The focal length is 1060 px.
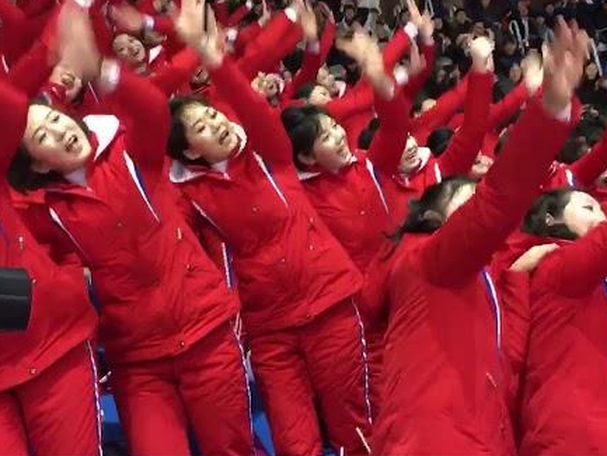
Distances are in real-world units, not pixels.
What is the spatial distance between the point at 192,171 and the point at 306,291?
575 millimetres

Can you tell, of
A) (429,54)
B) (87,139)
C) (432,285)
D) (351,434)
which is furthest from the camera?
(429,54)

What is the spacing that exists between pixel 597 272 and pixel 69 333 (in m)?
1.46

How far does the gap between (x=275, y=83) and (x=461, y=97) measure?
3.25 ft

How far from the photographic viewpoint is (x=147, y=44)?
18.4ft

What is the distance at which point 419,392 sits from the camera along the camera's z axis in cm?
266

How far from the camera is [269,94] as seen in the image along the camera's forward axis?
535 centimetres

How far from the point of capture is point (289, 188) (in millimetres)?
3747

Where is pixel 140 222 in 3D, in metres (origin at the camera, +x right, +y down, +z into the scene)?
(-0.50, -0.02, 3.26)

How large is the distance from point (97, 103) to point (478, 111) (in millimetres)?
1644

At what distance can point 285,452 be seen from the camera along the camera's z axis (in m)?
3.68

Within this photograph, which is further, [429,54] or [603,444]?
[429,54]

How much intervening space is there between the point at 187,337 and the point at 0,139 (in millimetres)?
876

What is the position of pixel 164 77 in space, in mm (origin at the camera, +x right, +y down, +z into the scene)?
(-528, -571, 3994)

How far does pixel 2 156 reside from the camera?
9.51 feet

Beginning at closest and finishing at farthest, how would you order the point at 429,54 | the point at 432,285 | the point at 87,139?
the point at 432,285 → the point at 87,139 → the point at 429,54

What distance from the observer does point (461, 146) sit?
4.53 meters

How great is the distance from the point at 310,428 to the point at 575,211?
1.23 metres

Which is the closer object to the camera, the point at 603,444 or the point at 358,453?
the point at 603,444

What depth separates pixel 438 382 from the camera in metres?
2.66

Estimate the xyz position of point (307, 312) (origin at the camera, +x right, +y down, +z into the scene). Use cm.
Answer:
(1, 29, 370)

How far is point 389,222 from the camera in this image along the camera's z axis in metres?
4.23
